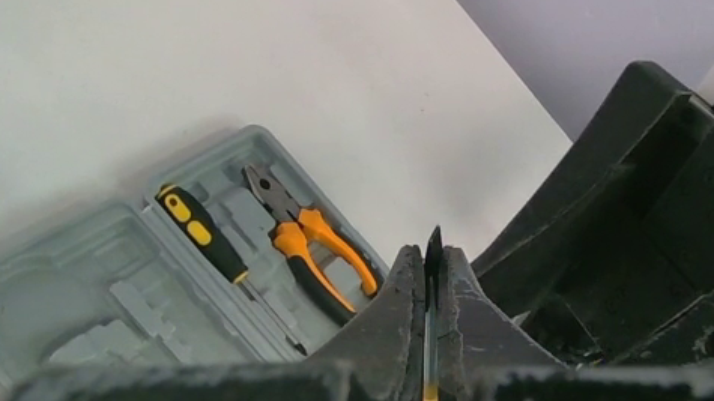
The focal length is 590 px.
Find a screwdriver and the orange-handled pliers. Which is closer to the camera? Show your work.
Screwdriver: pixel (182, 206), depth: about 41.2 cm
Orange-handled pliers: pixel (302, 226), depth: about 47.0 cm
Compare the depths: 41.2 < 47.0
Closer to the camera: screwdriver
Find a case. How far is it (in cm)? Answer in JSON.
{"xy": [111, 289], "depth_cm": 37.3}
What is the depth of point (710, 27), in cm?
69.7
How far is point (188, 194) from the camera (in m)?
0.425
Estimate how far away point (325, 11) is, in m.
0.635
